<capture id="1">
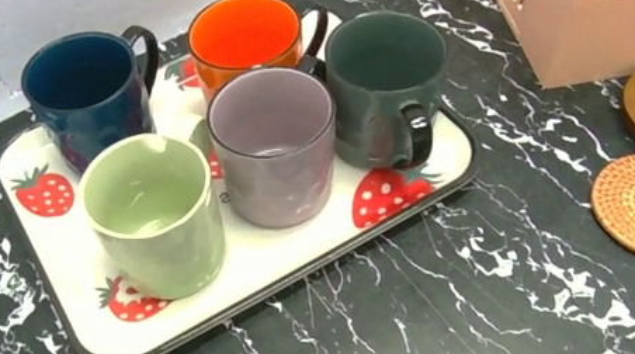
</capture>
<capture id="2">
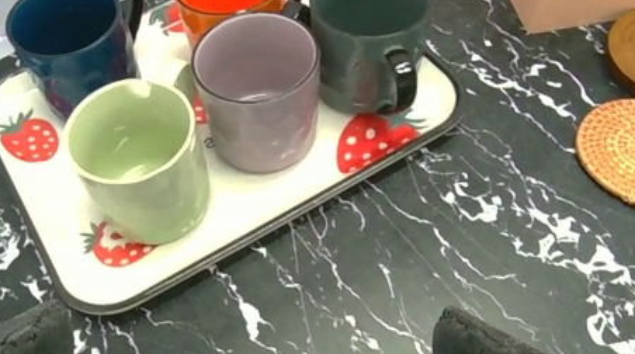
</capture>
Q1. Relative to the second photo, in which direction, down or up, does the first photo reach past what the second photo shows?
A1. up

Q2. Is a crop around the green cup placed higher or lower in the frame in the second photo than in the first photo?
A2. higher

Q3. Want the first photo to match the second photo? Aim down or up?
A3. down

